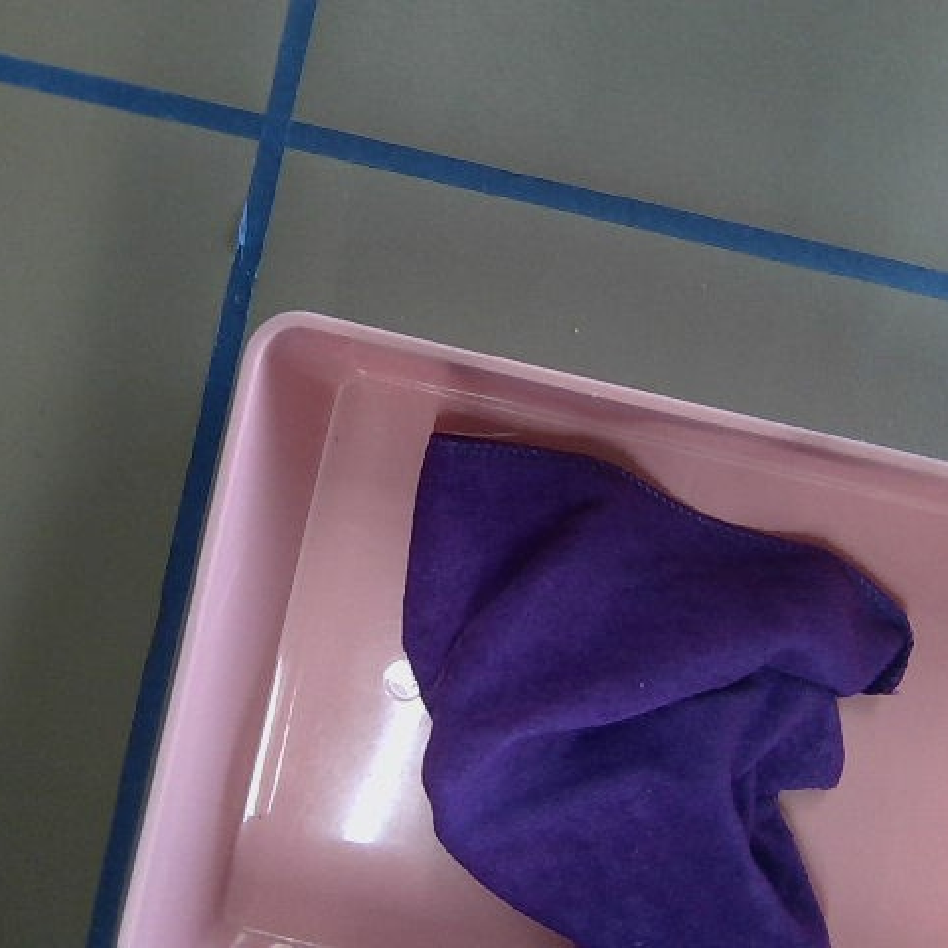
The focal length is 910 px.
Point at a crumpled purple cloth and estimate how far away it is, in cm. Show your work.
Location: (625, 672)
Edges: (406, 652), (840, 774)
Span in pixels = sqrt((840 - 406)**2 + (774 - 652)**2) = 451 px
Actual span ~ 16.8 cm
Depth = focal length * actual span / span in pixels = 910 * 16.8 / 451 = 33.9 cm
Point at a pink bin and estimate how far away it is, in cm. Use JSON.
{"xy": [307, 593], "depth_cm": 35.3}
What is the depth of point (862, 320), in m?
0.349
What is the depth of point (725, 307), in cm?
34.9
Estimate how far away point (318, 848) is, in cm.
35.8
